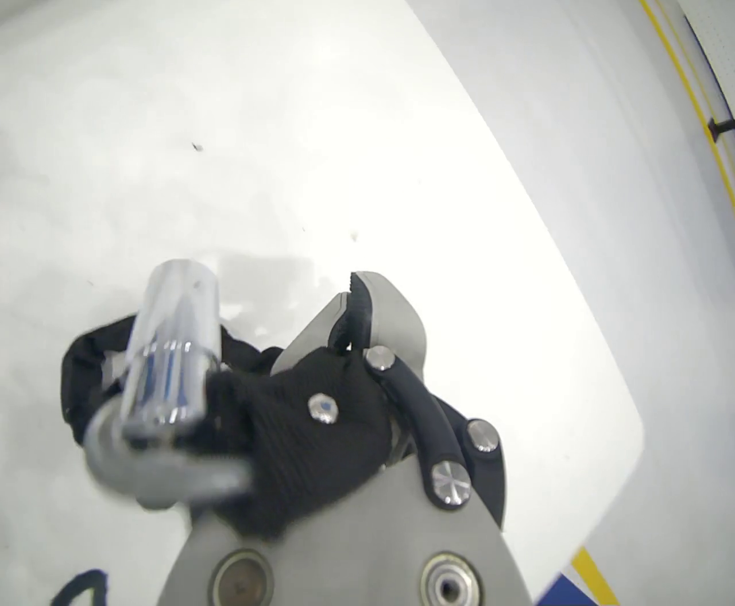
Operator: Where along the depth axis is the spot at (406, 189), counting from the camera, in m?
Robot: In this image, the depth of the spot at (406, 189) is roughly 0.243m.
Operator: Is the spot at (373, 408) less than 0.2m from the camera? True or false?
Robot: true
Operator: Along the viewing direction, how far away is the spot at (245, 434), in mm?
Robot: The camera is separated from the spot at (245, 434) by 62mm.
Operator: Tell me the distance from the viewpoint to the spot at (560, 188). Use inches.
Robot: The spot at (560, 188) is at a depth of 43.0in.
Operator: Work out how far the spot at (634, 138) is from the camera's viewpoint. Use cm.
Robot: The spot at (634, 138) appears at a camera distance of 124.0cm.
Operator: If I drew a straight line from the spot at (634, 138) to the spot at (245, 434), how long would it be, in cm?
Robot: A straight line from the spot at (634, 138) to the spot at (245, 434) would be 205.2cm long.
